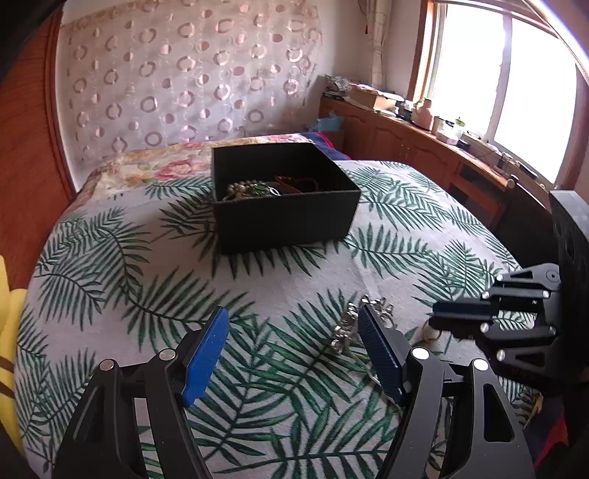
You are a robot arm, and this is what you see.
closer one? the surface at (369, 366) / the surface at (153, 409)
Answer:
surface at (153, 409)
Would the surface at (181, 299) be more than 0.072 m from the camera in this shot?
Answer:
Yes
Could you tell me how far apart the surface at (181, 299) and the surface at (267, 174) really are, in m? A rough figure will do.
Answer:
0.19
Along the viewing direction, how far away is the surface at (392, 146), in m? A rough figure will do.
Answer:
1.37
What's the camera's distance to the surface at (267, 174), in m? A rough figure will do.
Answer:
0.28
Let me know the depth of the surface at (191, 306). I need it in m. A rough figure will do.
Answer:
0.16
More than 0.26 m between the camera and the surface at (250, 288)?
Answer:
No
